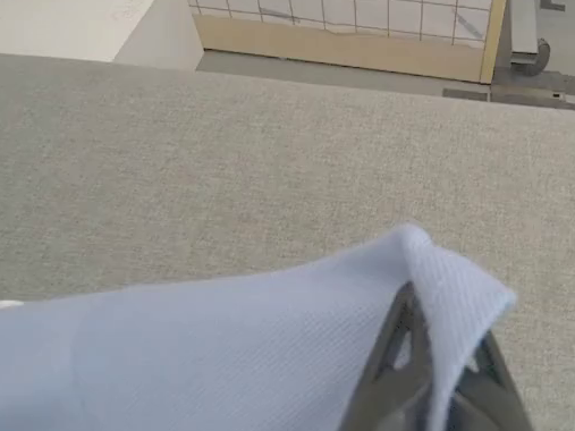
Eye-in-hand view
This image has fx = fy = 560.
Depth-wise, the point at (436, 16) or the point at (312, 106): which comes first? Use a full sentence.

Of the point at (436, 16) and the point at (312, 106), the shallower in depth is the point at (312, 106).

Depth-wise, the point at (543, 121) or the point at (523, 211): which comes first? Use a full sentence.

Of the point at (543, 121) and the point at (523, 211), the shallower in depth is the point at (523, 211).

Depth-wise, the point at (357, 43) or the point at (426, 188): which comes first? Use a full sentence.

Of the point at (357, 43) and the point at (426, 188), the shallower in depth is the point at (426, 188).

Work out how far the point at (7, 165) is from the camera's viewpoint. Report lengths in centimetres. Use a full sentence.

The point at (7, 165) has a depth from the camera of 34.0cm.

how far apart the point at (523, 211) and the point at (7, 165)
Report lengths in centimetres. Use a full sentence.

The point at (7, 165) lies at a distance from the point at (523, 211) of about 28.0cm.

